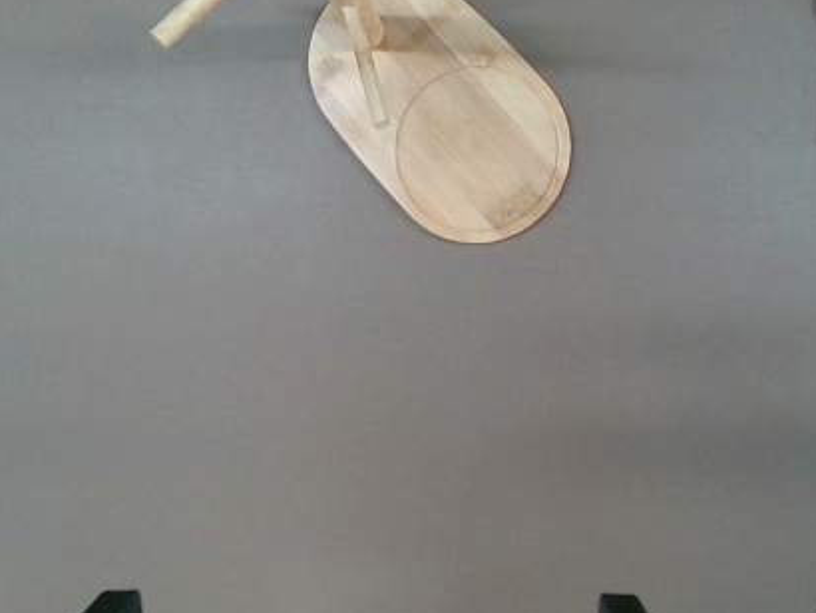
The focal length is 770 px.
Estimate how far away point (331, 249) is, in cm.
59.5
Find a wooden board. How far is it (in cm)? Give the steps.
Position in the image: (472, 154)
Endpoints: (370, 169), (508, 46)
Size in the image = sqrt((508 - 370)^2 + (169 - 46)^2) = 185 px
Physical size: about 13.4 cm
Distance = focal length * physical size / size in the image = 770 * 13.4 / 185 = 55.8 cm
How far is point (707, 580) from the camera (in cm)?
61.8
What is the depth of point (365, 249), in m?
0.59
